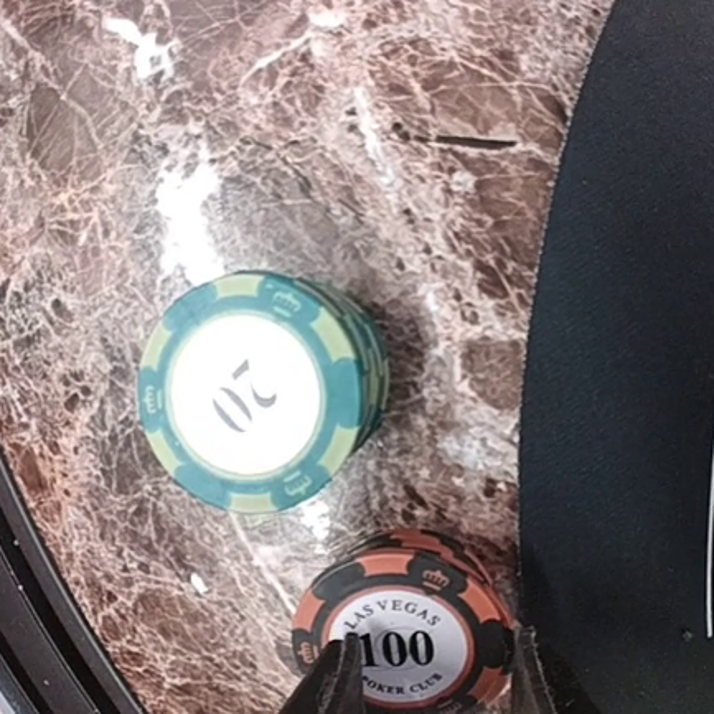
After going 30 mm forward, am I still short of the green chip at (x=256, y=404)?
No

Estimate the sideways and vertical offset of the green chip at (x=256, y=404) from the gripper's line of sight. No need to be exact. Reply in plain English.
29 mm left and 45 mm up to line up with the green chip at (x=256, y=404).

